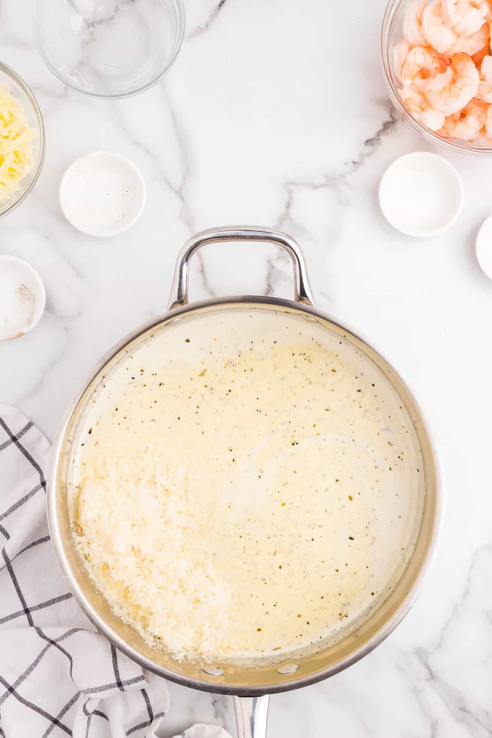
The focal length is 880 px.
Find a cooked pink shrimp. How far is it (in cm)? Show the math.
Location: (453, 85)
Opposite edges: (433, 107), (473, 62)
Apparent span = √((473 - 433)² + (107 - 62)²) = 60 px
True span ≈ 4.2 cm
Distance = focal length · true span / apparent span = 880 · 4.2 / 60 = 61.6 cm
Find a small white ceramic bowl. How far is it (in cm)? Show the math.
Location: (102, 193)
Opposite edges: (60, 195), (145, 192)
Apparent span = √((145 - 60)² + (195 - 192)²) = 85 px
True span ≈ 6.4 cm
Distance = focal length · true span / apparent span = 880 · 6.4 / 85 = 66.3 cm
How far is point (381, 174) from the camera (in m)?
0.674
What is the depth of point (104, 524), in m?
0.626
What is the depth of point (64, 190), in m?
0.657
